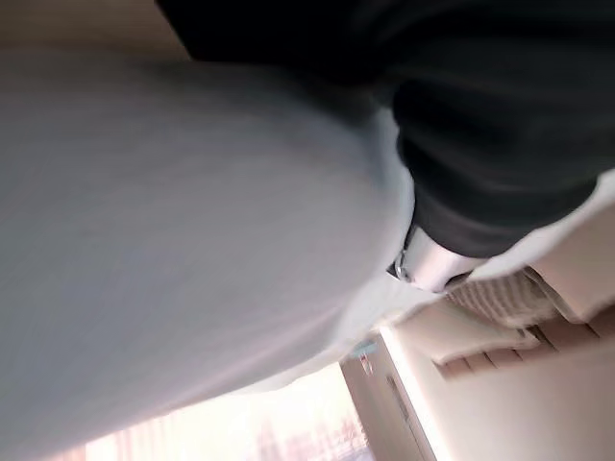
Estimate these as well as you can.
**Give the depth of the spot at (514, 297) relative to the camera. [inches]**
About 34.6 in.

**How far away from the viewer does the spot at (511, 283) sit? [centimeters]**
Maybe 86.9 cm.

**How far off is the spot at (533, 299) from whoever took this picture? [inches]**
34.1 in, roughly.

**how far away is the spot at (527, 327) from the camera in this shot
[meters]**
I'd say 1.014 m.

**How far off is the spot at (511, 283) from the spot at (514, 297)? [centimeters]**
Roughly 4.5 cm.

